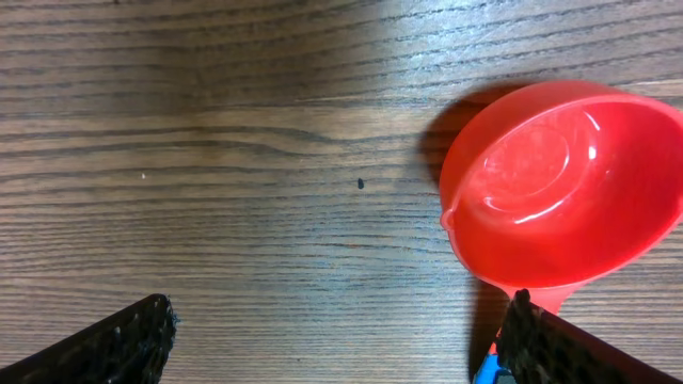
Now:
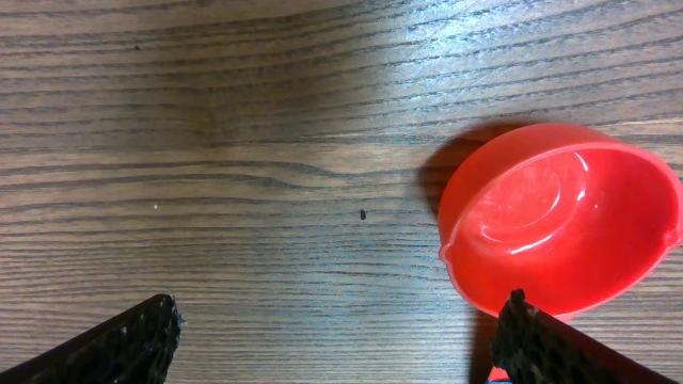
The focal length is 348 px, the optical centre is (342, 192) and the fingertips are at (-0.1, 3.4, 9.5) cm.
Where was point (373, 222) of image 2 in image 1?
[371, 192]
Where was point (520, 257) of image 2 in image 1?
[526, 228]
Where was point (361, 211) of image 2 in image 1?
[358, 180]
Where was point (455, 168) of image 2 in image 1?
[457, 132]
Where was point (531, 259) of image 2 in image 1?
[538, 230]
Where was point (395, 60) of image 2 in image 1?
[395, 14]
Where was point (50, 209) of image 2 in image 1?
[33, 180]
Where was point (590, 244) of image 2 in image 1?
[601, 212]
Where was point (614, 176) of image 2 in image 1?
[627, 135]
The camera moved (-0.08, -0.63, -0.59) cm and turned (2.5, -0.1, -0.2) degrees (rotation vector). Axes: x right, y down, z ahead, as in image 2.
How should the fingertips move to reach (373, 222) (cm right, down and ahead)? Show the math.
In image 1: (371, 192)
Lens distortion: small
Without the rotation = (371, 192) rotated by (-2.5, 0.1, 0.2) degrees = (372, 207)
Shift in y = 207 − 222 = -15 px
Pixels from centre = 207 − 192 = 15 px
Depth = (focal length × move down − pixels from centre × move ahead) ÷ shift = (348 × (-0.63) − 15 × (-0.59)) ÷ (-15) = (-219.24 − (-8.85)) ÷ (-15) = -210.39 ÷ (-15) = 14.0 cm
Right of the camera = (x − centre x) × depth ÷ focal length = (373 − 342) × 14.0 ÷ 348 = 1.2 cm
Down from the camera = (y − centre y) × depth ÷ focal length = (222 − 192) × 14.0 ÷ 348 = 1.2 cm
Offset = (right, down, depth) − fingertips = (1.2, 1.2, 14.0) − (-0.1, 3.4, 9.5) = (1.3, -2.2, 4.5) cm
Between the fingers? no
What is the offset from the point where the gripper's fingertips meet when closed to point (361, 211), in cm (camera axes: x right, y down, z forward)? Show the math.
In image 1: (358, 180)
Lens distortion: small
Without the rotation = (358, 180) rotated by (-2.5, 0.1, 0.2) degrees = (359, 195)
Shift in y = 195 − 211 = -16 px
Pixels from centre = 195 − 192 = 3 px
Depth = (focal length × move down − pixels from centre × move ahead) ÷ shift = (348 × (-0.63) − 3 × (-0.59)) ÷ (-16) = (-219.24 − (-1.77)) ÷ (-16) = -217.47 ÷ (-16) = 13.6 cm
Right of the camera = (x − centre x) × depth ÷ focal length = (361 − 342) × 13.6 ÷ 348 = 0.7 cm
Down from the camera = (y − centre y) × depth ÷ focal length = (211 − 192) × 13.6 ÷ 348 = 0.7 cm
Offset = (right, down, depth) − fingertips = (0.7, 0.7, 13.6) − (-0.1, 3.4, 9.5) = (0.8, -2.7, 4.1) cm
Between the fingers? no
